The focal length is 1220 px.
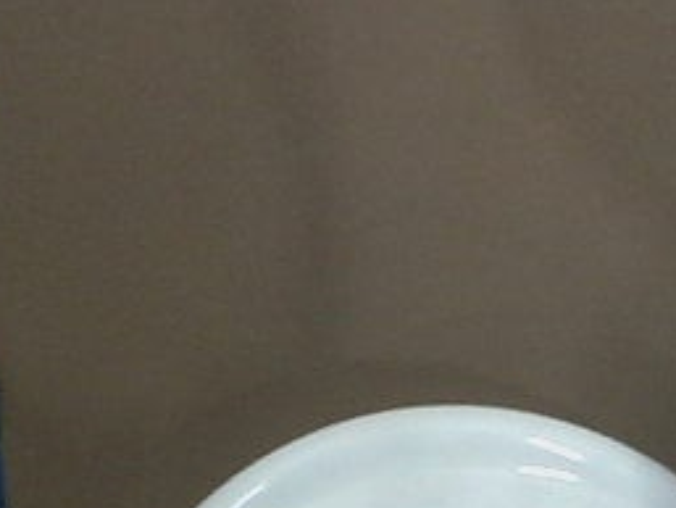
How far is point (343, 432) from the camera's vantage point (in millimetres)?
185

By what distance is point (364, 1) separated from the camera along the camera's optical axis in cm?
18.8

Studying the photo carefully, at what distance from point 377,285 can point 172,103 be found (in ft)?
0.14

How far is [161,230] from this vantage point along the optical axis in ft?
0.63

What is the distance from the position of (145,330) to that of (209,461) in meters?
0.02

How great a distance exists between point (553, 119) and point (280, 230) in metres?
0.05

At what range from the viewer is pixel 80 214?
0.19 meters

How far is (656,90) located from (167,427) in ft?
0.30

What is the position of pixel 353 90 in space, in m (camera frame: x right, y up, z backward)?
(0.002, 0.025, -0.189)

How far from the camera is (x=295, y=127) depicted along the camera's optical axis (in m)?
0.19

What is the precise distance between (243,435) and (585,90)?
7.6 centimetres

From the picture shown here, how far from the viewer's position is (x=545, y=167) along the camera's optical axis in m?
0.19

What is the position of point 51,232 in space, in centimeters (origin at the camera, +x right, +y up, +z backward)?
(-4.5, 0.3, -19.1)

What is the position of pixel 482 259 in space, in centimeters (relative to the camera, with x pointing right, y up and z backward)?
(2.3, -0.1, -19.0)

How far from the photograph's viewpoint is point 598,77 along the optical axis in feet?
0.62

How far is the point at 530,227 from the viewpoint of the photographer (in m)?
0.19

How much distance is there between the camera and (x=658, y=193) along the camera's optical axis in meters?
0.19

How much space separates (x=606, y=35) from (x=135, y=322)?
8.6 cm
